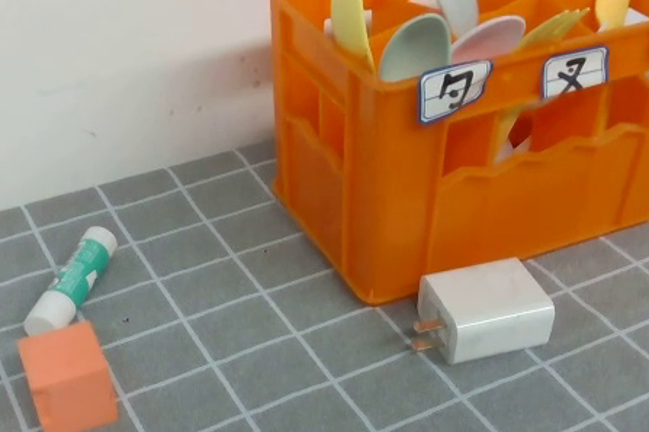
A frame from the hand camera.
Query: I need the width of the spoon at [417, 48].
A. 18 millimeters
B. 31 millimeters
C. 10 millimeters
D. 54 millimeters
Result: B
